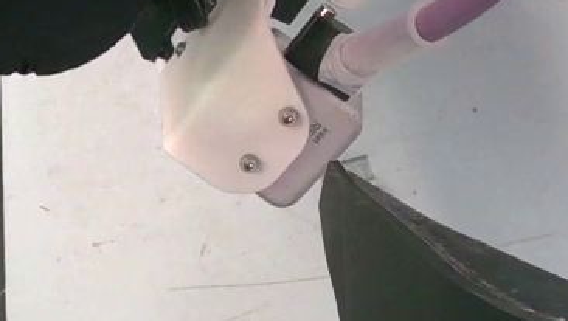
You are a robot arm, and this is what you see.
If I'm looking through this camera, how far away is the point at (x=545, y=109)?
~0.365 m

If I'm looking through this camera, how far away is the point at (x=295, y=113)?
~0.195 m

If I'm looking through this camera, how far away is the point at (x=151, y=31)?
~0.231 m

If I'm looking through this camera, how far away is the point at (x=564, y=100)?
~0.366 m

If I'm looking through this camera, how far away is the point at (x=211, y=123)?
~0.197 m

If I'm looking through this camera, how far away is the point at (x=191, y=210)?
~0.364 m

